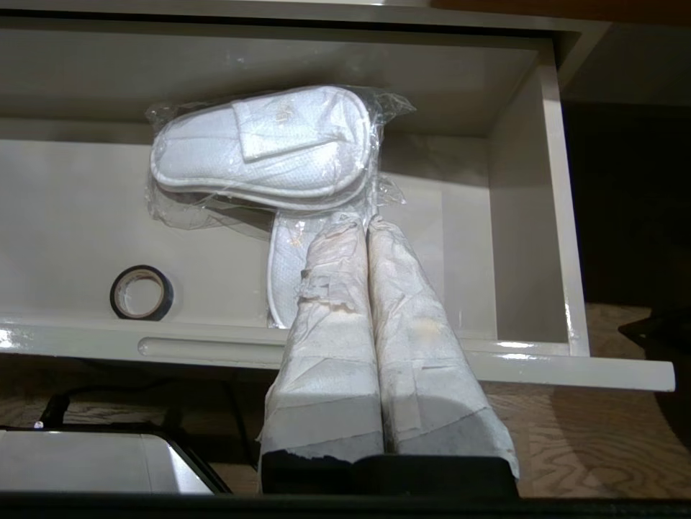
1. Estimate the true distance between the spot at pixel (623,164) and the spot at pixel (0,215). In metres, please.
The straight-line distance between the spot at pixel (623,164) and the spot at pixel (0,215) is 1.127 m.
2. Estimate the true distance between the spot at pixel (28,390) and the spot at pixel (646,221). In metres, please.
The straight-line distance between the spot at pixel (28,390) and the spot at pixel (646,221) is 1.258 m.
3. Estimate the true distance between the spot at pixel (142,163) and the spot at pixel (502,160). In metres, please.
The straight-line distance between the spot at pixel (142,163) and the spot at pixel (502,160) is 0.410 m.
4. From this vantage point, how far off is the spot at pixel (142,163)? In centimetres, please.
The spot at pixel (142,163) has a depth from the camera of 53.9 cm.
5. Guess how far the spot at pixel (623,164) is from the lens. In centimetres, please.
From the lens, the spot at pixel (623,164) is about 102.3 cm away.
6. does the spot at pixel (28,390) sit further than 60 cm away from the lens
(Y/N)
Y
